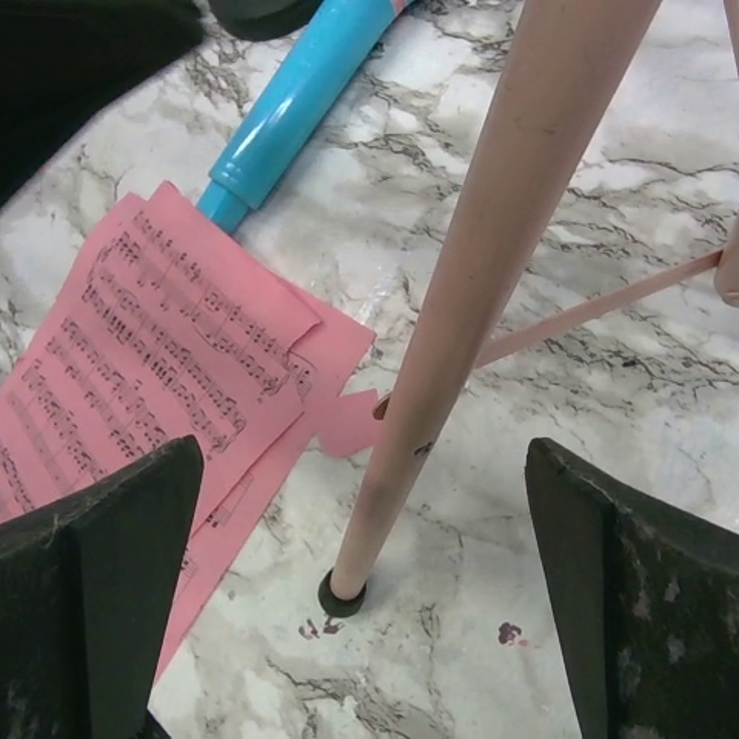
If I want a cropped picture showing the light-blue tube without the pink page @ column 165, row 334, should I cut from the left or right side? Left.
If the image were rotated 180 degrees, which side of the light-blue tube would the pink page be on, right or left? Right.
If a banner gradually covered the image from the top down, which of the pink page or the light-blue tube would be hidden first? The light-blue tube.
